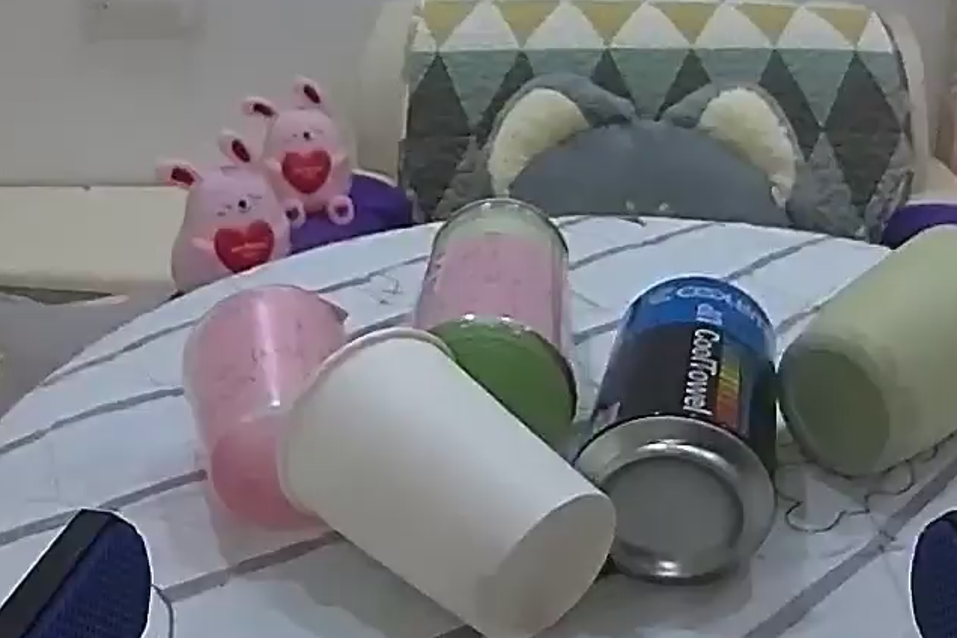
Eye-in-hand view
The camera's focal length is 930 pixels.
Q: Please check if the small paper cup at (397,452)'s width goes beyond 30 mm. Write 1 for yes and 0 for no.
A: 1
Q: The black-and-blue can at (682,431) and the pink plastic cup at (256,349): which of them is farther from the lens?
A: pink plastic cup
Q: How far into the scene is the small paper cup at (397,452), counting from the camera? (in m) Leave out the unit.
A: 0.256
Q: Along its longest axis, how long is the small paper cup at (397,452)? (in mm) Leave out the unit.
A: 101
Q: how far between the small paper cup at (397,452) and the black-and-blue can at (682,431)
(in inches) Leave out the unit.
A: 3.2
